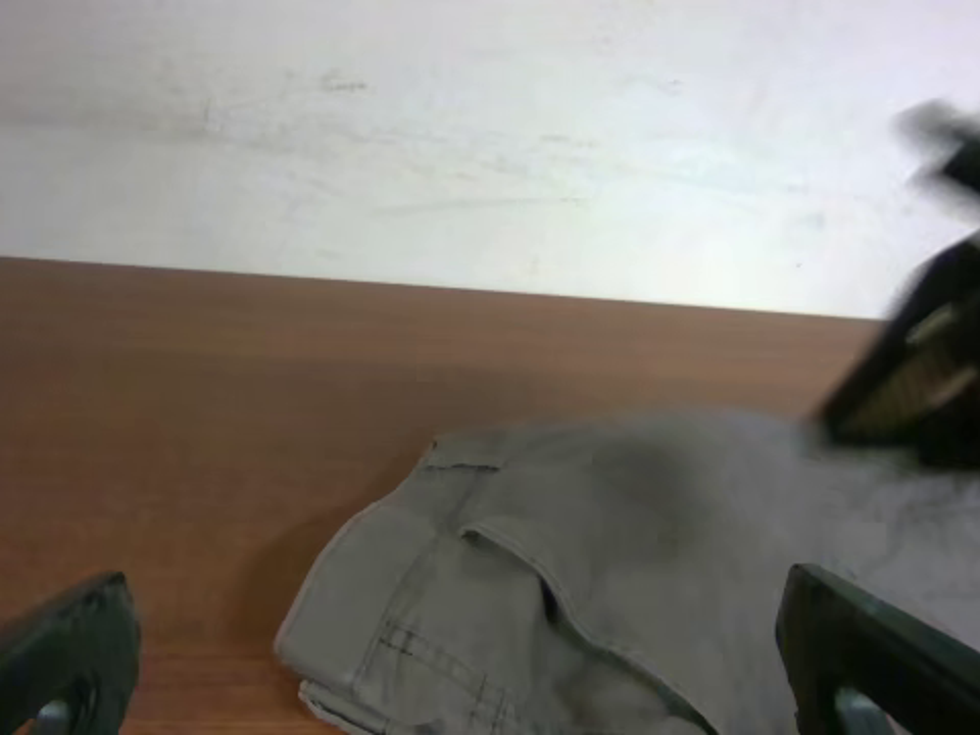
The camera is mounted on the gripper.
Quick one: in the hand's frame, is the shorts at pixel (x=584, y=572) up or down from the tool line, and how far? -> It's 16.7 cm down.
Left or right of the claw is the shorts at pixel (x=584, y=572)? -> Right, I think.
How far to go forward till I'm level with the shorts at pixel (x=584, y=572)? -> Approximately 18.4 cm.
